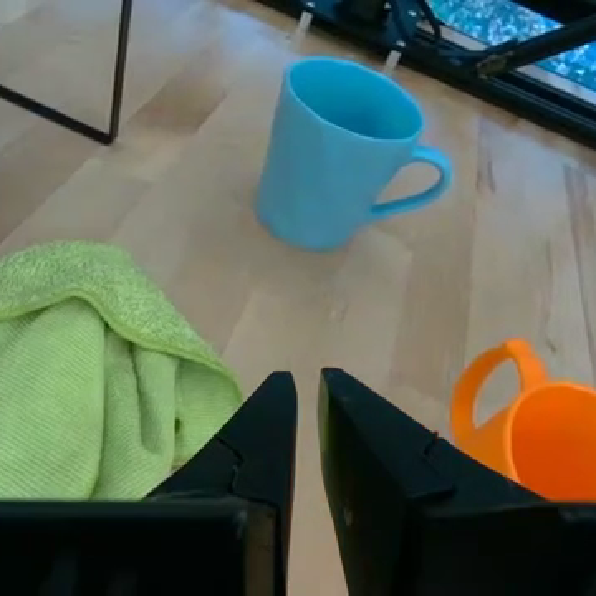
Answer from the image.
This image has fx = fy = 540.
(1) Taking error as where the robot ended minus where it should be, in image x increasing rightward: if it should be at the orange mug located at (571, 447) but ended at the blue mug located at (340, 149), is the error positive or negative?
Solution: negative
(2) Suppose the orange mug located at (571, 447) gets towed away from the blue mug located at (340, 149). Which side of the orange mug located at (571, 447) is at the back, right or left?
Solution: left
